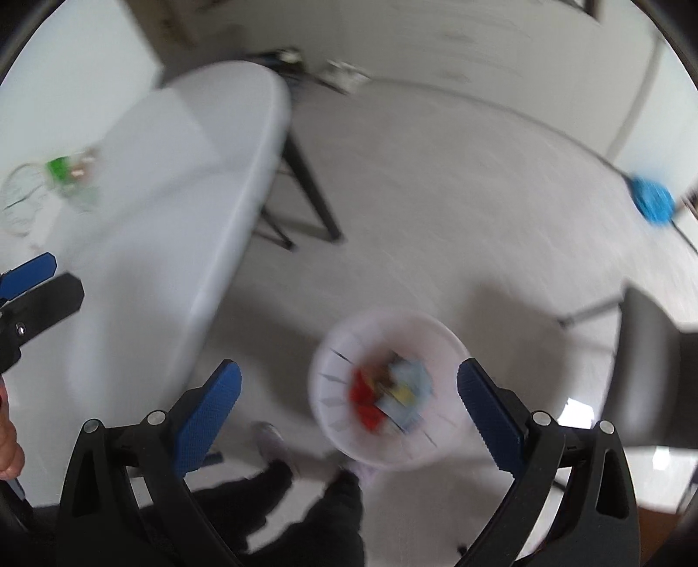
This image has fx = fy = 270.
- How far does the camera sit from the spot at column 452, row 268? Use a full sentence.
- The spot at column 452, row 268 lies at roughly 0.971 m from the camera.
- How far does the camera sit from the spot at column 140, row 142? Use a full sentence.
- The spot at column 140, row 142 lies at roughly 0.425 m from the camera.
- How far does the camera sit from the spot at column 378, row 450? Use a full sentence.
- The spot at column 378, row 450 lies at roughly 0.385 m from the camera.
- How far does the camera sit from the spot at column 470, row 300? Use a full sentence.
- The spot at column 470, row 300 lies at roughly 0.917 m from the camera.
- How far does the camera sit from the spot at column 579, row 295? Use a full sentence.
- The spot at column 579, row 295 lies at roughly 0.837 m from the camera.
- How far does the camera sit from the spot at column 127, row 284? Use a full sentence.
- The spot at column 127, row 284 lies at roughly 0.260 m from the camera.
